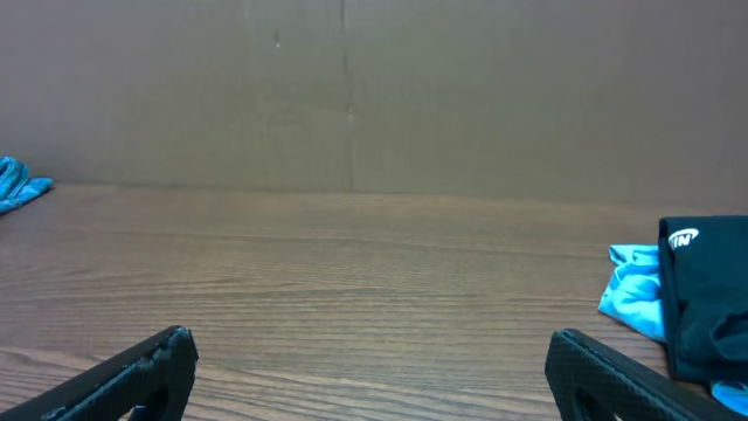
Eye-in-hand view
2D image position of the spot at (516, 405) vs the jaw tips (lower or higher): Lower.
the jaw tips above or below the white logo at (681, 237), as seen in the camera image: Below.
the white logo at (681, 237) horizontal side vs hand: Right.
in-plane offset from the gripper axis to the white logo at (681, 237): Right 290 millimeters, then down 99 millimeters.
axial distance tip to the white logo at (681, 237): 239 millimeters.
